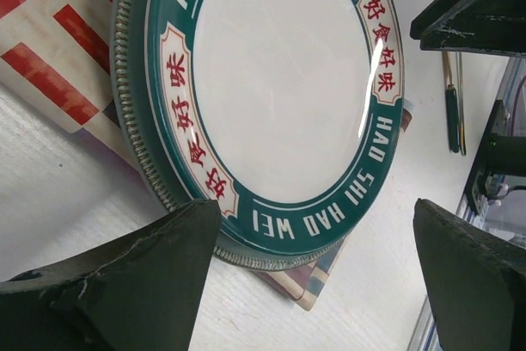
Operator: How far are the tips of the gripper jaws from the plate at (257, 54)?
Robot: about 0.094 metres
